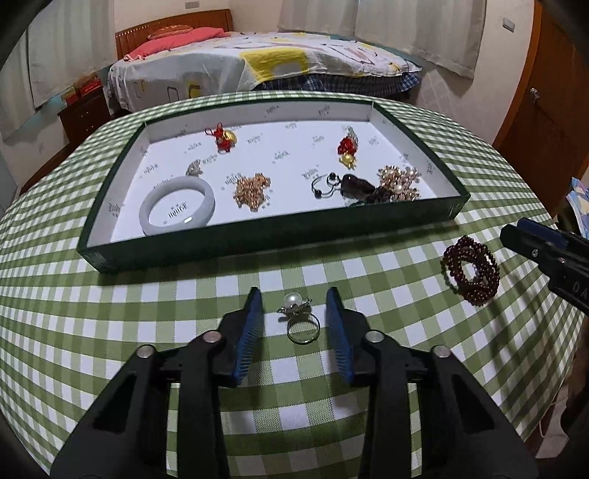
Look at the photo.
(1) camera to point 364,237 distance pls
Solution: About 17.0 cm
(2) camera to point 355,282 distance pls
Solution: About 14.6 cm
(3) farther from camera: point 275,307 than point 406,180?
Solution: No
